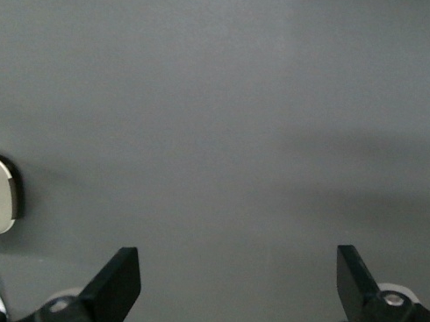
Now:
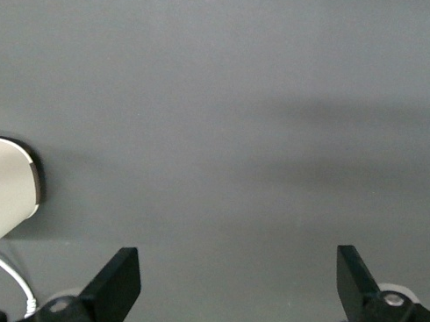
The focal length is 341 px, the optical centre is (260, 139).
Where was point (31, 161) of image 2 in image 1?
[10, 176]
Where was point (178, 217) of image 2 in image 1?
[147, 242]
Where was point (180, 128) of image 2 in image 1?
[150, 153]
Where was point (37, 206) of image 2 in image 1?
[13, 221]
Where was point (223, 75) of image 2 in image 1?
[192, 102]
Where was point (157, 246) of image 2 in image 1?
hidden
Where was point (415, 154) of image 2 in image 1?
[391, 193]
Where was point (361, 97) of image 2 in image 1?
[332, 130]
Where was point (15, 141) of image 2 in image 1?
out of view
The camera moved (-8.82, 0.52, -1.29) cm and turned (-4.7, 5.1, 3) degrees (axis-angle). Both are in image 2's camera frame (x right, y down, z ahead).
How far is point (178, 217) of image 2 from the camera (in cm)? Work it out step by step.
Same point in image 1: (147, 242)
Lens distortion: small
With the camera's turn undone = (147, 242) rotated by (4.7, -5.1, -3) degrees = (120, 222)
Shift in x = 120 − 178 = -58 px
Pixels from centre = 120 − 260 = -140 px
Depth = (focal length × move right − pixels from centre × move ahead) / shift = (341 × (-8.82) − (-140) × (-1.29)) / (-58) = (-3007.62 − 180.6) / (-58) = -3188.22 / (-58) = 55.0 cm
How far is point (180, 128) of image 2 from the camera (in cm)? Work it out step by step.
Same point in image 1: (150, 153)
Lens distortion: small
With the camera's turn undone = (150, 153) rotated by (4.7, -5.1, -3) degrees = (116, 132)
Shift in x = 116 − 180 = -64 px
Pixels from centre = 116 − 260 = -144 px
Depth = (focal length × move right − pixels from centre × move ahead) / shift = (341 × (-8.82) − (-144) × (-1.29)) / (-64) = (-3007.62 − 185.76) / (-64) = -3193.38 / (-64) = 49.9 cm
